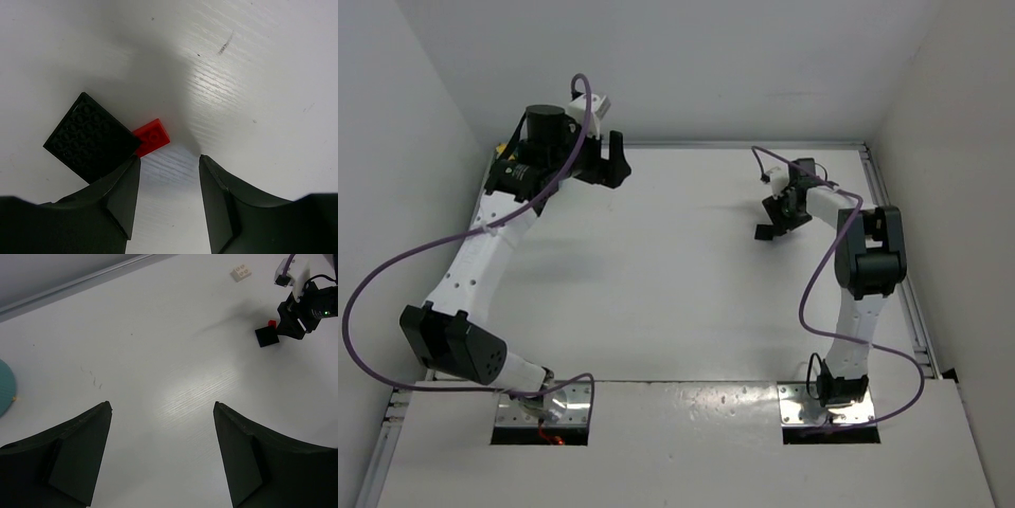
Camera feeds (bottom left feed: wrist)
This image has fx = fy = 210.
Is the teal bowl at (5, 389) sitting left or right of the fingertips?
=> Left.
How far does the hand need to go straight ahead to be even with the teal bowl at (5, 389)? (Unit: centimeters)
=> About 15.4 centimeters.
